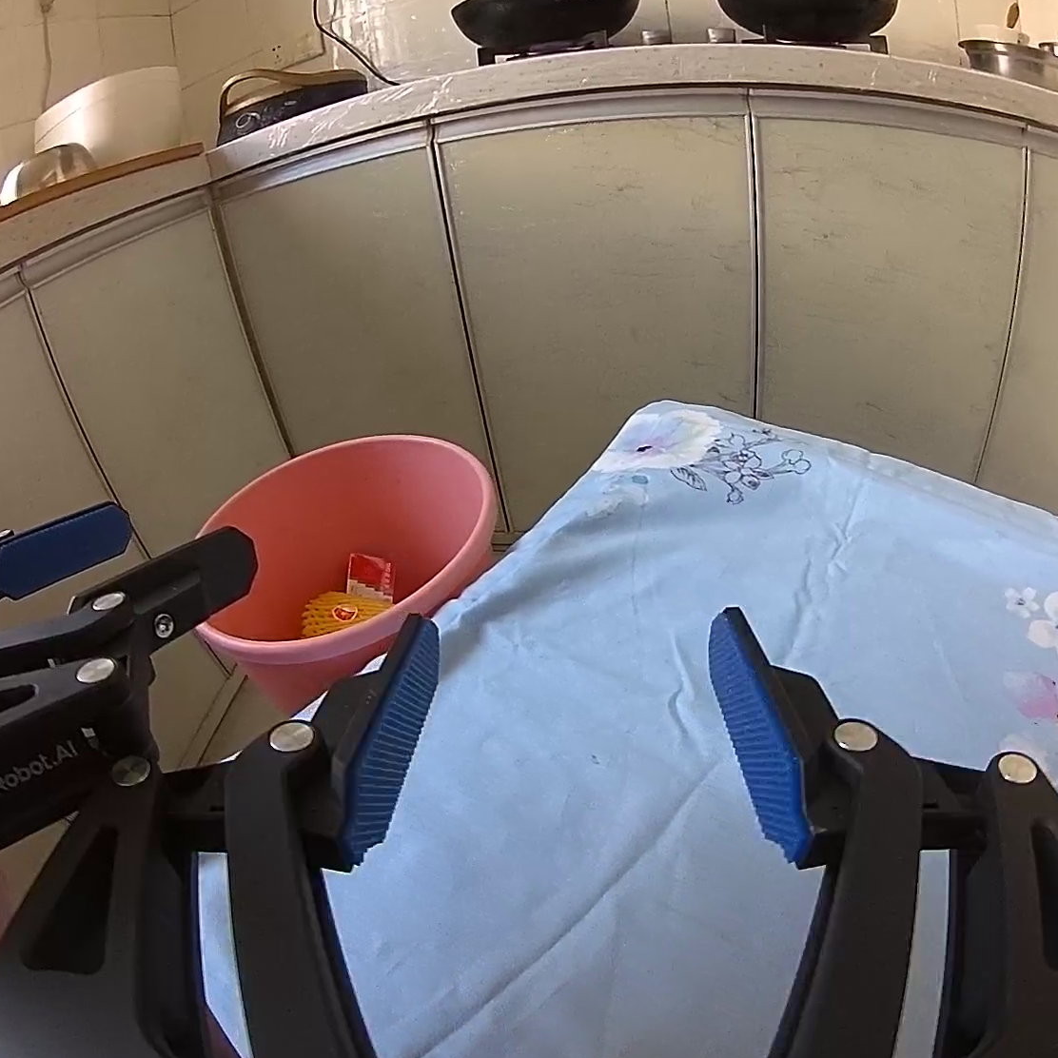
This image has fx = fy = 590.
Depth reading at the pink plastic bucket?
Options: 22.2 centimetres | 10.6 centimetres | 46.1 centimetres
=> 46.1 centimetres
